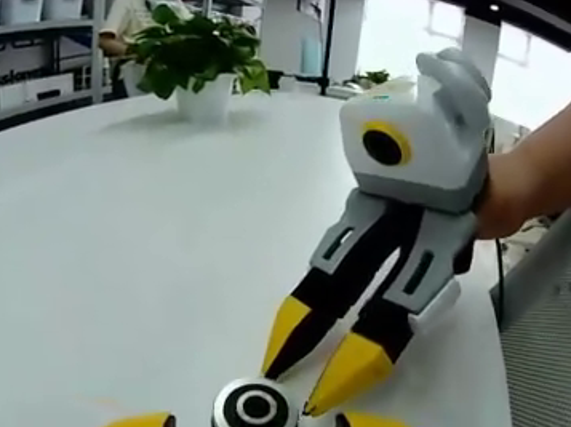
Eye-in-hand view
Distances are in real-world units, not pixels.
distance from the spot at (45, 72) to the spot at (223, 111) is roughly 2.254 m
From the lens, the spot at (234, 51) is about 0.726 m away.
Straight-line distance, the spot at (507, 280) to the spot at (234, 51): 0.711 m.
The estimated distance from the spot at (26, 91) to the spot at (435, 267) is 2.508 m.
